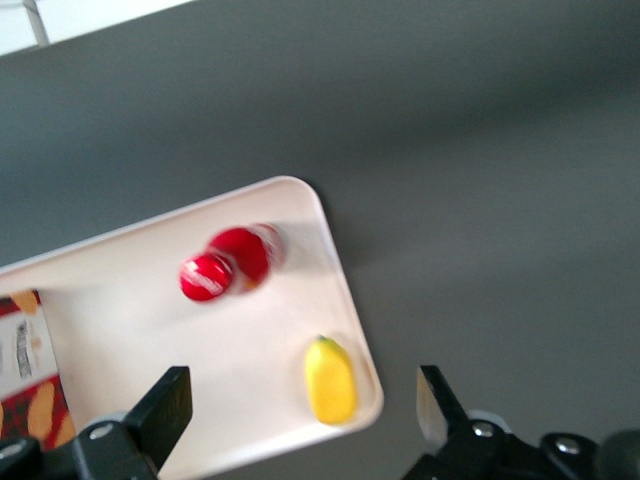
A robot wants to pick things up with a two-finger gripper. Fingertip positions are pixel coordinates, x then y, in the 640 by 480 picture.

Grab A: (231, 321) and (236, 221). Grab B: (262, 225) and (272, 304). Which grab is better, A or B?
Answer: A

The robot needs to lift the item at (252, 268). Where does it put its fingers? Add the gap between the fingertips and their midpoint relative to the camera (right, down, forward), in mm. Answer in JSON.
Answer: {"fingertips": [[213, 228], [248, 306]], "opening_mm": 54, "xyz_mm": [-59, 17, 244]}

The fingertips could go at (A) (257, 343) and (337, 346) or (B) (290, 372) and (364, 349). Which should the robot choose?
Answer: B

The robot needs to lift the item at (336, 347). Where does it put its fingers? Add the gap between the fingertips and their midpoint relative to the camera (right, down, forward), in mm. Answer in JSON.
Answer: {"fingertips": [[297, 380], [363, 368]], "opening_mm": 67, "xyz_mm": [6, 134, 385]}

